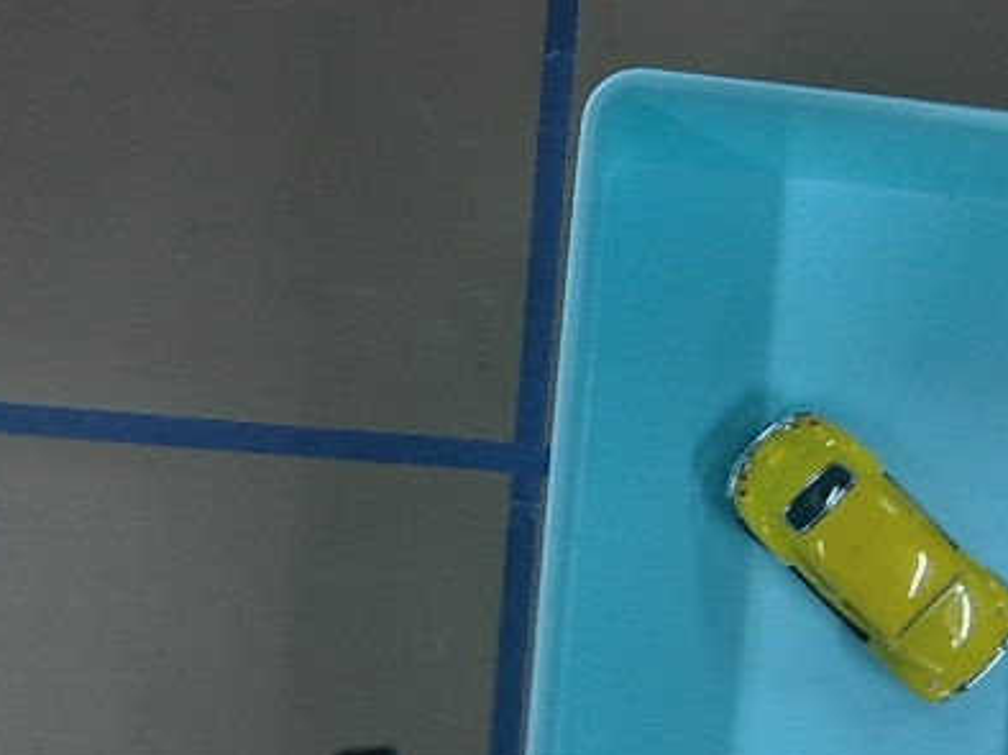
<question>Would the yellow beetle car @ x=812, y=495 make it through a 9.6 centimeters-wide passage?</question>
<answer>yes</answer>
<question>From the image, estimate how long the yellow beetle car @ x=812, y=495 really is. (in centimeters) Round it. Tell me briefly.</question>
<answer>Approximately 11 centimeters.</answer>
